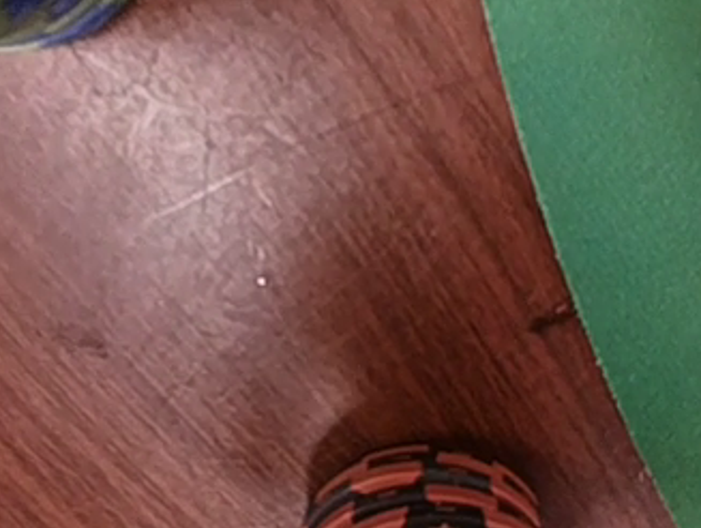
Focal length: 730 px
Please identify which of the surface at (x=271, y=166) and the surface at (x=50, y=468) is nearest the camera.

The surface at (x=271, y=166).

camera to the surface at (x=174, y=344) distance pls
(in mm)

109 millimetres.

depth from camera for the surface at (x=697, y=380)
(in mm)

99 millimetres.

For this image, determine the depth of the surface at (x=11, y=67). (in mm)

97 millimetres.

